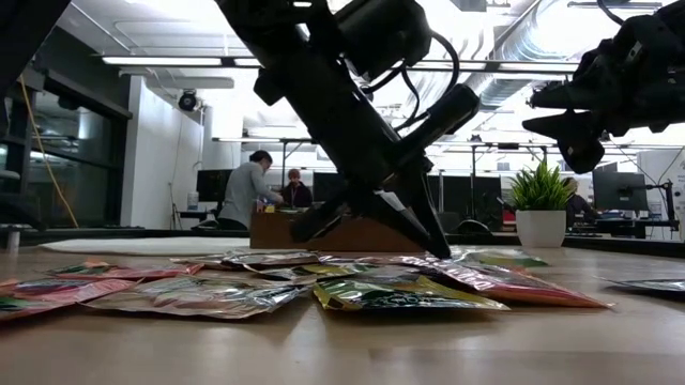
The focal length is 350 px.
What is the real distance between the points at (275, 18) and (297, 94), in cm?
6.2
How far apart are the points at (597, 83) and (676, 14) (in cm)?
12.2
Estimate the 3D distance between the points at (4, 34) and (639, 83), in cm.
63.1
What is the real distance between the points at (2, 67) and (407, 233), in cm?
45.1
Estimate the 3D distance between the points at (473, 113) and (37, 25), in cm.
45.7
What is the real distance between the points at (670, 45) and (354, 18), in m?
0.283
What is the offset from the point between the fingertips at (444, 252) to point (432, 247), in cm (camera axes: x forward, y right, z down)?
-0.5, -1.1, -0.5
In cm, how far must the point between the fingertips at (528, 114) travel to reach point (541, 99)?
2.3
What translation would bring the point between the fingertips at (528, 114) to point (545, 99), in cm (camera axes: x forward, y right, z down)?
-2.2, 0.7, -1.2
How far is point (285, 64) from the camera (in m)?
0.291
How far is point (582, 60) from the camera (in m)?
0.434
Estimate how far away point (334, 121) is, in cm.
27.7
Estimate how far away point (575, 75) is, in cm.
45.2
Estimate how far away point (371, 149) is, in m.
0.268
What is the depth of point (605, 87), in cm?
36.5
